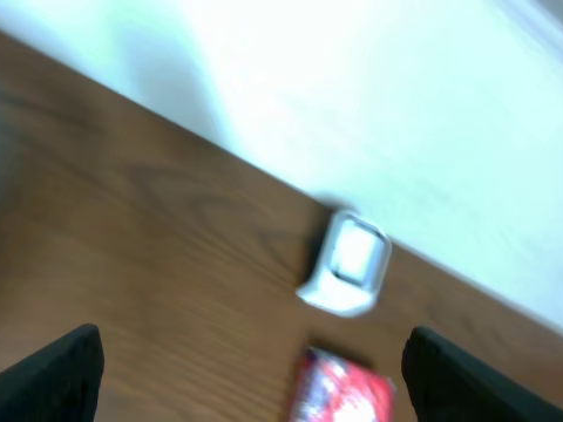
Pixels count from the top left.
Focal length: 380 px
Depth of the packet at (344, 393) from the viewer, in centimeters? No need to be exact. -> 46 cm
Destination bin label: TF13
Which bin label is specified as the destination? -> The specified destination bin label is TF13.
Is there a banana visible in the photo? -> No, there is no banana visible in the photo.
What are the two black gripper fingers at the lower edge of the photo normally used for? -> They are normally used for grasping and holding objects.
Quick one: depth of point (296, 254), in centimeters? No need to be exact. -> 56 cm
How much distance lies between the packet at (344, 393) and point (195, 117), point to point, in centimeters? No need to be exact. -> 40 cm
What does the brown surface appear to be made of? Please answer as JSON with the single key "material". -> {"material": "wood"}
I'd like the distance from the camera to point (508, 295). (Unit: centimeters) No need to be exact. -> 77 cm
